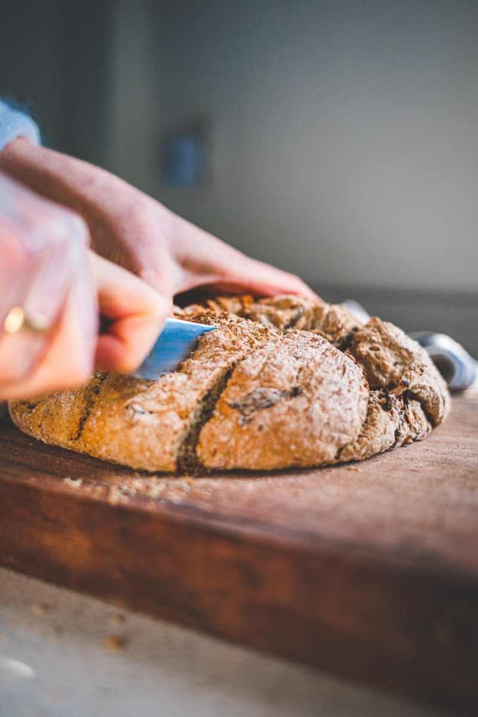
The round crusty bread loaf at pixel <256, 393> — depth? Use m. Round it. Format: JSON

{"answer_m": 0.36}

The point at <394, 364> — depth? Use m. Round it. Format: JSON

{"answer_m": 0.42}

The point at <220, 392> — depth? Use m. Round it. Format: JSON

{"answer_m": 0.37}

